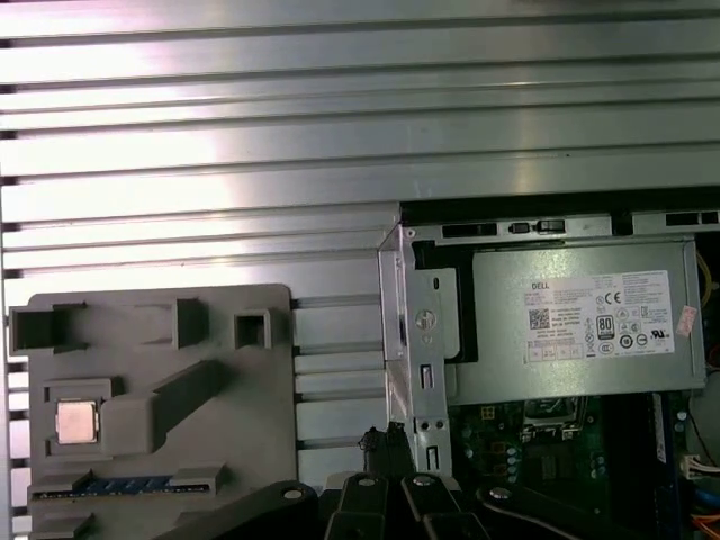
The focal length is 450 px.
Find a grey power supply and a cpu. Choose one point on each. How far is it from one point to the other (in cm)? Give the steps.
Grey power supply: at (574, 326), depth ≈ 22.5 cm
Cpu: at (77, 421), depth ≈ 35.2 cm
Difference in the image plane ≈ 34.8 cm
Depth difference = 35.2 - 22.5 = 12.7 cm
Straight-line distance = sqrt(difference in the image plane^2 + depth difference^2) = sqrt(34.8^2 + 12.7^2) = 37.0 cm
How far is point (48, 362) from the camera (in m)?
0.37
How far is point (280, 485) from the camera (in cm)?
10.6
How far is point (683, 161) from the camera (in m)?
0.39
